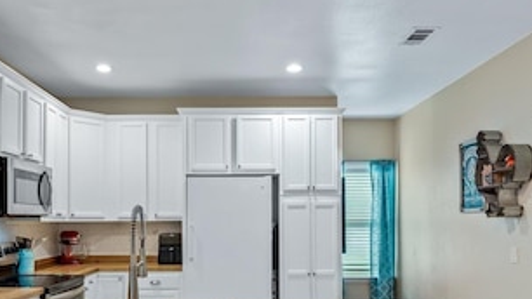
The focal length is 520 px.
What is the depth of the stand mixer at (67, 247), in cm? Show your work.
Opposite edges: (69, 230), (69, 264)
True size ~ 34.1 cm
Size in pixels = 264 - 230 = 34 px
Depth = focal length * true size / size in pixels = 520 * 34.1 / 34 = 521.5 cm
